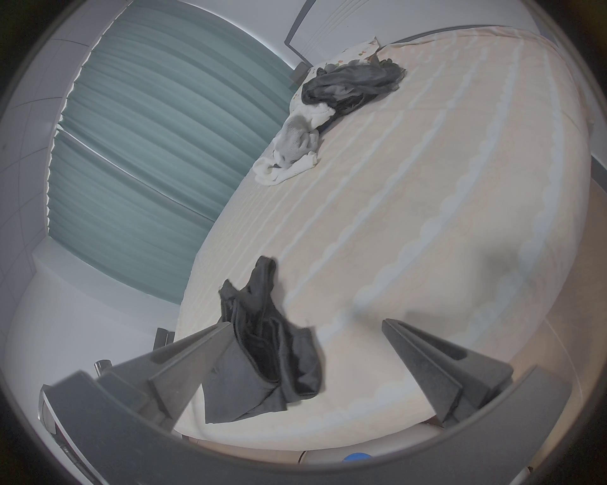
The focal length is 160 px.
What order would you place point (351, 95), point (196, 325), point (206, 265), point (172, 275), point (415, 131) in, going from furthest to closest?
point (172, 275) > point (206, 265) > point (196, 325) > point (351, 95) > point (415, 131)

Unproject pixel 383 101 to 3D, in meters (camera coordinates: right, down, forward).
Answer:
(0.170, -0.299, 0.255)

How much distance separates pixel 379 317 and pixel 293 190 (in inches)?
12.23

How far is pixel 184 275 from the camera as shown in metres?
1.89

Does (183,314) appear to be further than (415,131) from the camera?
Yes

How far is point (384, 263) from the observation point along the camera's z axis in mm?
140

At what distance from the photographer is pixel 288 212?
0.33 meters

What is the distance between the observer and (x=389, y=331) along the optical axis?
0.268 ft

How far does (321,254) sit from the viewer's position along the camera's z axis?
20.9cm

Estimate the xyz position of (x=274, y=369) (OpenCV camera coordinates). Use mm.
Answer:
(-32, 139, 152)

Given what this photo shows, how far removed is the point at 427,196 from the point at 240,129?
65.25 inches

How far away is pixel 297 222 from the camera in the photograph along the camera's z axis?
28.7 cm

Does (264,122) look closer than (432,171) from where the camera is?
No

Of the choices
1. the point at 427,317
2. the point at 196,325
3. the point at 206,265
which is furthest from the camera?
the point at 206,265

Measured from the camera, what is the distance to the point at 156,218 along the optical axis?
1381 mm

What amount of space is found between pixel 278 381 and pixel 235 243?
0.45 m

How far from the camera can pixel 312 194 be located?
0.29 m

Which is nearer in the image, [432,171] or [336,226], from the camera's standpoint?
[432,171]

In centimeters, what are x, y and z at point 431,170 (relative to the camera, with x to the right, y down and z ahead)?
(13.5, -7.7, 13.7)

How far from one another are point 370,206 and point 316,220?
3.54 inches

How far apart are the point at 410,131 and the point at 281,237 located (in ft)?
0.90

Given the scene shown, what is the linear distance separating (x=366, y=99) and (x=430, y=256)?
0.40m

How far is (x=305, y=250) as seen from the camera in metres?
0.24
